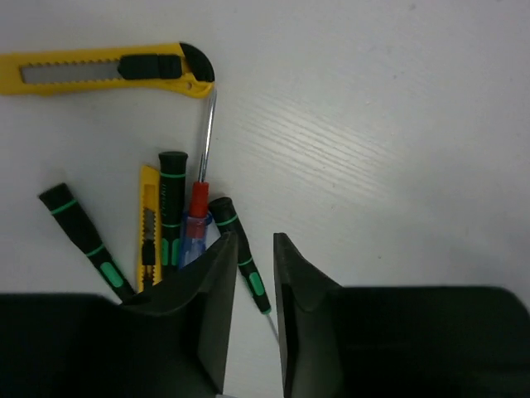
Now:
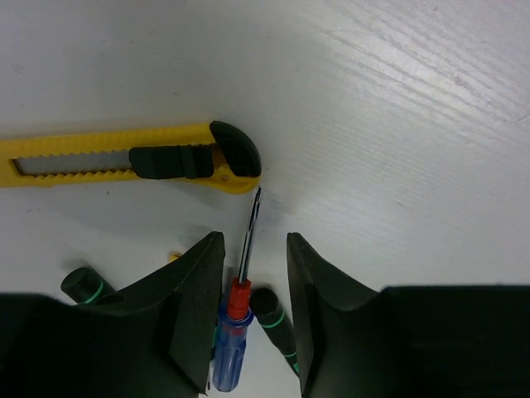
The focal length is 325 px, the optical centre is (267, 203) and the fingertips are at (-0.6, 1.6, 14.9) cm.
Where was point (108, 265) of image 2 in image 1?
[84, 179]
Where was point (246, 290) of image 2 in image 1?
[204, 191]
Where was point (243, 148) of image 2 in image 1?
[202, 62]
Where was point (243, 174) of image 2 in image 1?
[203, 80]
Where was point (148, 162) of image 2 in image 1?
[134, 66]
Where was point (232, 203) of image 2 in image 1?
[193, 106]
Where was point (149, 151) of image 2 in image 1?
[135, 57]
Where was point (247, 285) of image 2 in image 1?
[205, 186]
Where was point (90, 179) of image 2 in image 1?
[83, 87]
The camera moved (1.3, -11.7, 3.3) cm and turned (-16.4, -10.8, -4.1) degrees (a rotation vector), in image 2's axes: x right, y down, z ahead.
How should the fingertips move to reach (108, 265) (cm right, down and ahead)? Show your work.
Same point in image 1: (84, 179)
Lens distortion: small
Without the rotation = (84, 179) rotated by (16.4, 10.8, 4.1) degrees = (154, 76)
Shift in y = 76 - 265 = -189 px
Pixels from centre = 76 - 203 = -127 px
Depth = (focal length * move down - pixels from centre * move ahead) / shift = (325 * (-11.7) - (-127) * 3.3) / (-189) = (-3802.5 - (-419.1)) / (-189) = -3383.4 / (-189) = 17.9 cm
Right of the camera ≈ -8.9 cm
Down from the camera ≈ 3.5 cm
From the fingertips = (right, down, depth) - fingertips = (-8.9, 3.5, 17.9) - (-0.6, 1.6, 14.9) = (-8.3, 1.9, 3.0) cm
Is that point where the fingertips would close? no
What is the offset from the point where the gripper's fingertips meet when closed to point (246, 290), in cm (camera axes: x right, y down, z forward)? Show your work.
Same point in image 1: (204, 191)
Lens distortion: small
Without the rotation = (204, 191) rotated by (16.4, 10.8, 4.1) degrees = (269, 93)
Shift in y = 93 - 290 = -197 px
Pixels from centre = 93 - 203 = -110 px
Depth = (focal length * move down - pixels from centre * move ahead) / shift = (325 * (-11.7) - (-110) * 3.3) / (-197) = (-3802.5 - (-363)) / (-197) = -3439.5 / (-197) = 17.5 cm
Right of the camera = (x - centre x) * depth / focal length = (246 - 267) * 17.5 / 325 = -1.1 cm
Down from the camera = (y - centre y) * depth / focal length = (290 - 203) * 17.5 / 325 = 4.7 cm
From the fingertips = (right, down, depth) - fingertips = (-1.1, 4.7, 17.5) - (-0.6, 1.6, 14.9) = (-0.5, 3.1, 2.6) cm
Is that point where the fingertips would close? no
